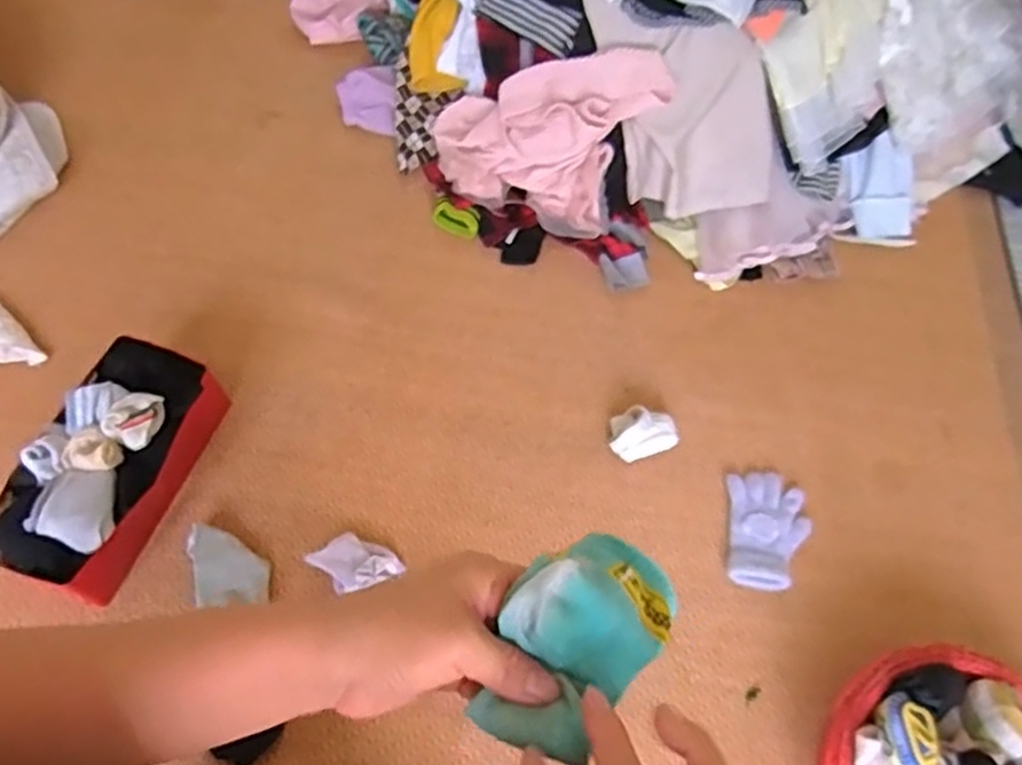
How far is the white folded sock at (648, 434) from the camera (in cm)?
94.4
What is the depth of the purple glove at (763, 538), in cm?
90.0
